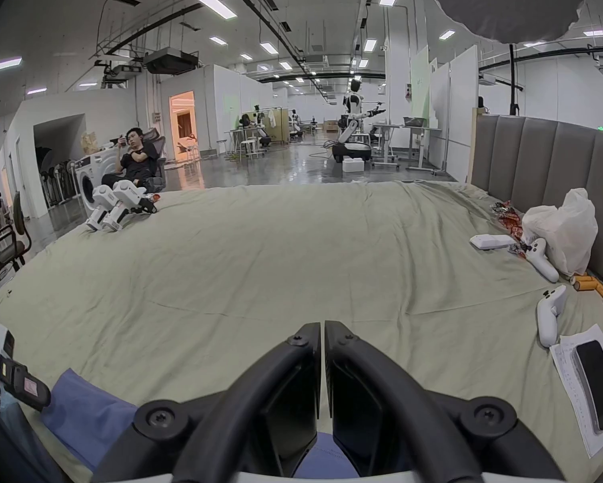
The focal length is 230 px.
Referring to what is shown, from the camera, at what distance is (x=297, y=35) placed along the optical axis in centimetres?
517.0

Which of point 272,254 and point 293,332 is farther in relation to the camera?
point 272,254

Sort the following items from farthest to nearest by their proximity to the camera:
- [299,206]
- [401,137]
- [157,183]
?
[401,137] → [157,183] → [299,206]

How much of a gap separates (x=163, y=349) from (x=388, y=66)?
635.7 cm

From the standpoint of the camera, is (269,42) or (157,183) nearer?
(157,183)

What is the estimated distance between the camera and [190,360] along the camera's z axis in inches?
10.68

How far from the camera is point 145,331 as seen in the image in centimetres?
31.2

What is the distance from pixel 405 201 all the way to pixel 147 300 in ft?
2.586

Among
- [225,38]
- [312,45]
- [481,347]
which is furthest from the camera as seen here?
[312,45]

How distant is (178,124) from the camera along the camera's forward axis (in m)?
5.952

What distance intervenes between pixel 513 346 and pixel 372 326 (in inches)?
8.88

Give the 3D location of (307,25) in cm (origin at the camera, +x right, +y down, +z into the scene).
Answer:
(-4.8, -645.6, 477.8)

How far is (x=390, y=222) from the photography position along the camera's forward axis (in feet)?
1.936

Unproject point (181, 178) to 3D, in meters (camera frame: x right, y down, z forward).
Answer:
(-2.563, -1.271, 4.294)

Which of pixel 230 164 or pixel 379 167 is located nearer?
pixel 379 167

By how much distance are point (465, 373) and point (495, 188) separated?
0.832 m

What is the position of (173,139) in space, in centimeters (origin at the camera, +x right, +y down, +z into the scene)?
(-414.5, -309.7, 602.3)

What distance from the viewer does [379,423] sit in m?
0.053

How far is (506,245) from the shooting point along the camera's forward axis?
0.411 metres

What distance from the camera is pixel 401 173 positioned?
314.2 cm

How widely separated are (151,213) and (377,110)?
12.825 feet

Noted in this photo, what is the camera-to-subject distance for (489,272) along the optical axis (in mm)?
355

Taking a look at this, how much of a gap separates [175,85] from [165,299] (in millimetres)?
8010
